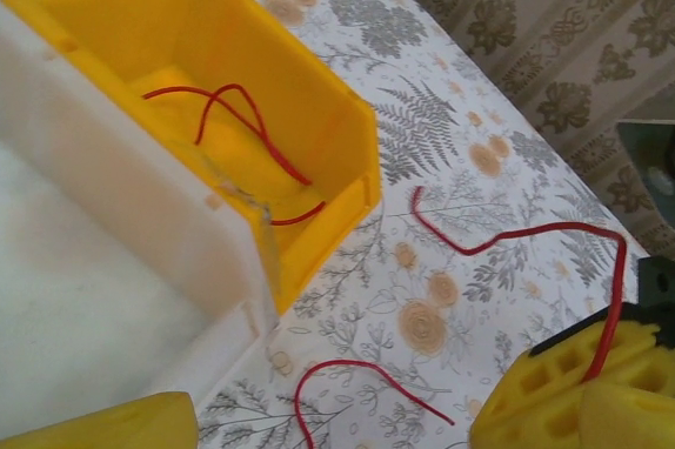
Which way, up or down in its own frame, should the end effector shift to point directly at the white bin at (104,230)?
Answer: down
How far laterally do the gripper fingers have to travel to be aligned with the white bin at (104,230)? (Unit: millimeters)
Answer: left: 144 millimeters
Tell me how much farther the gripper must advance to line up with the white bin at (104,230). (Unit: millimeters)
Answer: 145 millimeters
